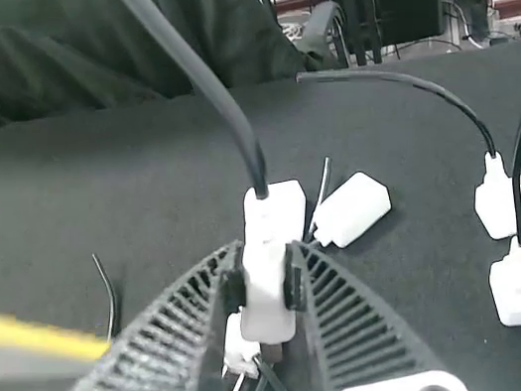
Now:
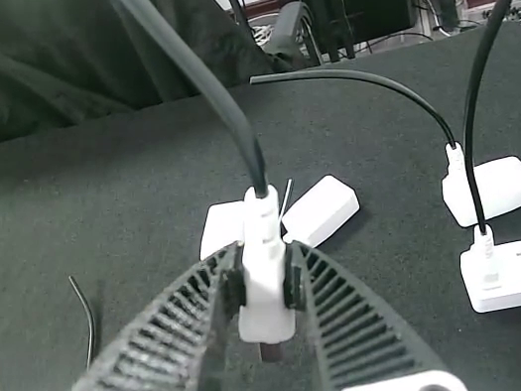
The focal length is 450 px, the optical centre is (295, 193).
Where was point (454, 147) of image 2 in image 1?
[493, 156]
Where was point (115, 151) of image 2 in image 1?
[144, 136]
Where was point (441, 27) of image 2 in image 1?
[470, 36]
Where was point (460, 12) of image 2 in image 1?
[492, 23]
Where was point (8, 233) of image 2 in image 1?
[34, 209]
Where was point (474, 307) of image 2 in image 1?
[502, 319]
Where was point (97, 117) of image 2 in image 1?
[128, 102]
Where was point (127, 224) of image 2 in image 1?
[153, 209]
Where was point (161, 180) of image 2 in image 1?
[189, 168]
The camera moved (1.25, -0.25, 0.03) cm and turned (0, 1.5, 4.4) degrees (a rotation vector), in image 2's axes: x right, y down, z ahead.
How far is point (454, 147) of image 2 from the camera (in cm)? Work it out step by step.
In image 1: (493, 156)
Lens distortion: small
Corrected for the turn = (493, 156) rotated by (0, -1.5, -4.4) degrees = (476, 142)
Shift in x = 476 − 454 = 22 px
Pixels from centre = 476 − 295 = 181 px
Depth = (focal length × move right − pixels from centre × move ahead) / shift = (450 × 1.25 − 181 × 0.03) / 22 = (562.5 − 5.43) / 22 = 557.07 / 22 = 25.3 cm
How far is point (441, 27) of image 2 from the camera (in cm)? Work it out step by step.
In image 1: (470, 36)
Lens distortion: small
Corrected for the turn = (470, 36) rotated by (0, -1.5, -4.4) degrees = (444, 25)
Shift in x = 444 − 441 = 3 px, too small to triangulate
Depth ≈ 129.0 cm
